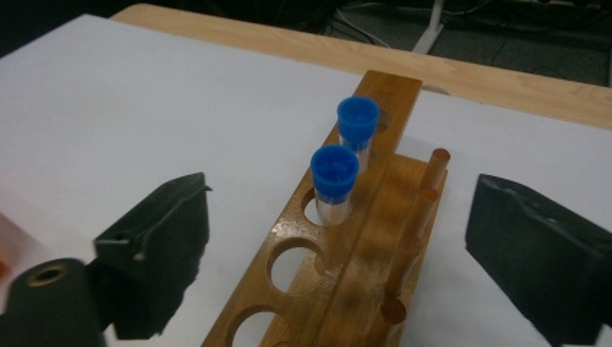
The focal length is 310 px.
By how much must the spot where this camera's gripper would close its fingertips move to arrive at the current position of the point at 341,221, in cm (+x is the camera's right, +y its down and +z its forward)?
(0.6, 1.4, 1.9)

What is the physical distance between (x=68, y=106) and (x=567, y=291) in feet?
1.458

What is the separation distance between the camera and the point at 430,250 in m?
0.211

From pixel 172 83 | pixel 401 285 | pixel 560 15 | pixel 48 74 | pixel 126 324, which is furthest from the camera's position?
pixel 560 15

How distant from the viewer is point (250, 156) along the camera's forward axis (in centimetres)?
27.9

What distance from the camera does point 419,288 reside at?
196 mm

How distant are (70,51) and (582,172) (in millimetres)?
601

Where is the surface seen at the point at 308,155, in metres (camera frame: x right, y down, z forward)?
(0.002, -0.015, 0.274)

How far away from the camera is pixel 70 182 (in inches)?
10.97

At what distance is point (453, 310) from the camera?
0.186 metres

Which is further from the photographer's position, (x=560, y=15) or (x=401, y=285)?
(x=560, y=15)

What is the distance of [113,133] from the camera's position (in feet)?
1.037

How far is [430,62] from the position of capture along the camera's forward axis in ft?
1.245

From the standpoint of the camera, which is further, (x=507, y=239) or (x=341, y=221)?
(x=341, y=221)

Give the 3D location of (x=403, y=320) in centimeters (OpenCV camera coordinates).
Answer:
(5.3, 8.0, 17.0)

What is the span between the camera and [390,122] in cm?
16.9

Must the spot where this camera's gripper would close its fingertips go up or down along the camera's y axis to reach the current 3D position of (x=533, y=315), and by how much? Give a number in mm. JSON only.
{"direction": "down", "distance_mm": 25}

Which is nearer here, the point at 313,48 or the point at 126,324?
the point at 126,324

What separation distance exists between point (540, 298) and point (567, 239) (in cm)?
1.6

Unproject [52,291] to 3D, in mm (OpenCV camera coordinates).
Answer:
(-42, 20, 52)

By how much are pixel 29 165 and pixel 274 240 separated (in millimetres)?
302

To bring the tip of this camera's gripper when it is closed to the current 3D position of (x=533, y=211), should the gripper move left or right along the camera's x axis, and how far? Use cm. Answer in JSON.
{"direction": "right", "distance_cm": 4.1}

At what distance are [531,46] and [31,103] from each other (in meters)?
1.808

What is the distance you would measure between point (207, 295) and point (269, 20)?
1.555 m

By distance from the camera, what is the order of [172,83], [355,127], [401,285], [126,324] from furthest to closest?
[172,83] > [401,285] > [355,127] > [126,324]

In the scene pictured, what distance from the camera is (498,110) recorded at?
29.0cm

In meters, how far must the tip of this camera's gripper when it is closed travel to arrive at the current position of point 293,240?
0.032
